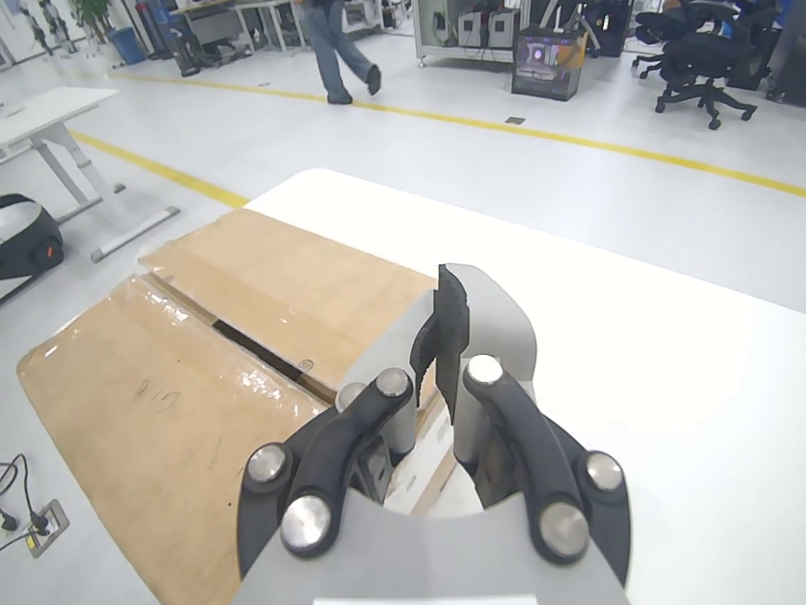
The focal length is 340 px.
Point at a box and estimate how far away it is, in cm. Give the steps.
Location: (210, 355)
Edge pixels: (102, 522), (288, 225)
Size in pixels = √((288 − 102)² + (522 − 225)²) = 350 px
Real size ≈ 25.8 cm
Distance = focal length × real size / size in pixels = 340 × 25.8 / 350 = 25.1 cm
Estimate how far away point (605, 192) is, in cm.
168.5
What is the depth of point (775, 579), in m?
0.24
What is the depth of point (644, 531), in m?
0.28
